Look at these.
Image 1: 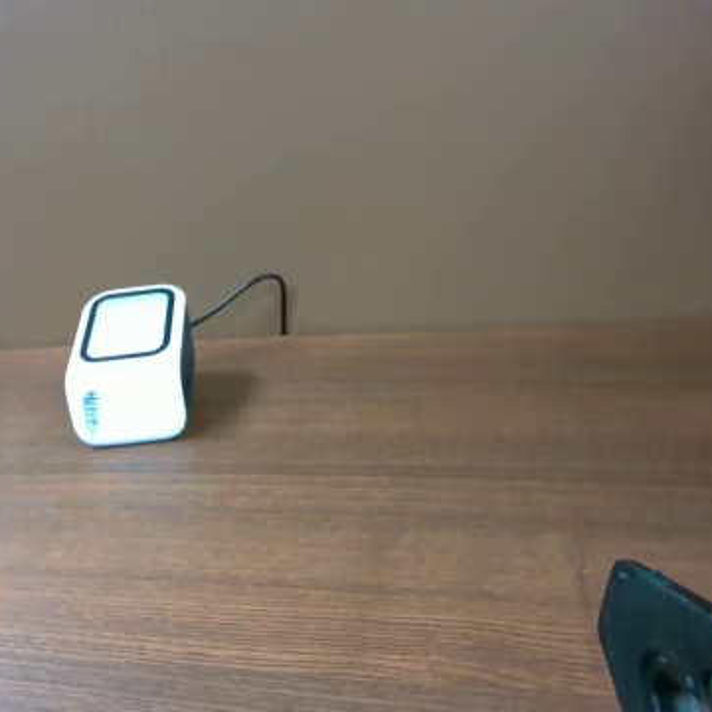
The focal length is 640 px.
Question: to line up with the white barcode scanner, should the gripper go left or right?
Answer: left

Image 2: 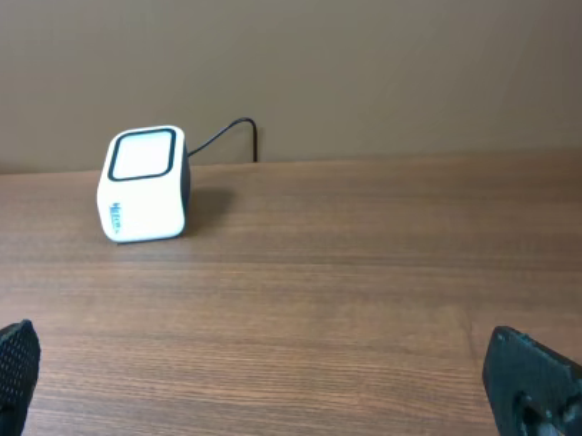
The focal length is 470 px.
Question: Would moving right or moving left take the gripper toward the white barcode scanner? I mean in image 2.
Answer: left

